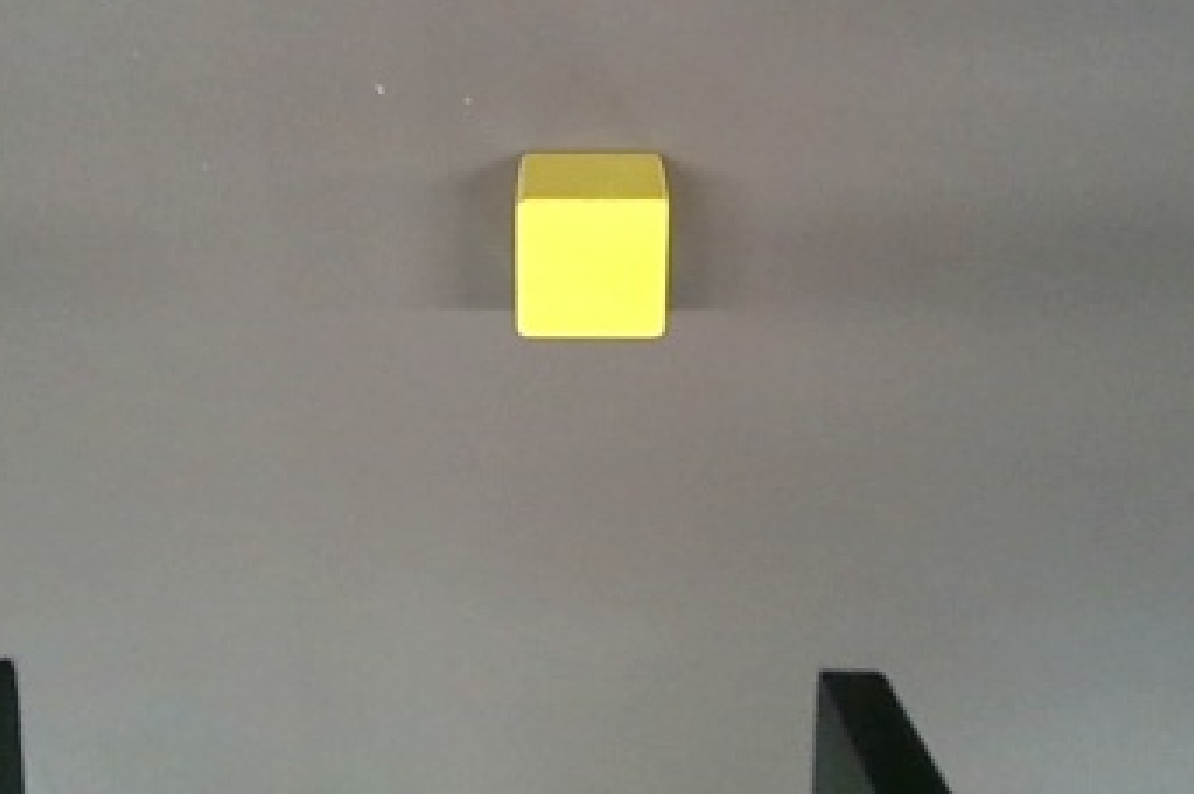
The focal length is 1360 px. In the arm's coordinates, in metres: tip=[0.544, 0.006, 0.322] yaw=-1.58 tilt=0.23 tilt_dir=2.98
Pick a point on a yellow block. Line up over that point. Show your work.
Yellow block: pixel (593, 208)
Spot straight below the gripper: (509, 64)
Error right in the picture ~ 0.028 m
Error up in the picture ~ -0.036 m
Picture right, in the arm's axes = (cos(yaw), sin(yaw)) = (cos(-1.58), sin(-1.58)) = (-0.009, -1.000)
Picture up, in the arm's axes = (-sin(yaw), cos(yaw)) = (1.000, -0.009)
Move = error right * picture right + error up * picture up = 0.028 * (-0.009, -1.000) + (-0.036) * (1.000, -0.009) = (-0.036, -0.028) m
Target = tip + move = (0.544, 0.006) + (-0.036, -0.028) = (0.508, -0.022) m
Length of the move = sqrt((-0.036)**2 + (-0.028)**2) = 0.046 m
Lined up before moving (within 0.02 m)? 0.046 >= 0.02, so no
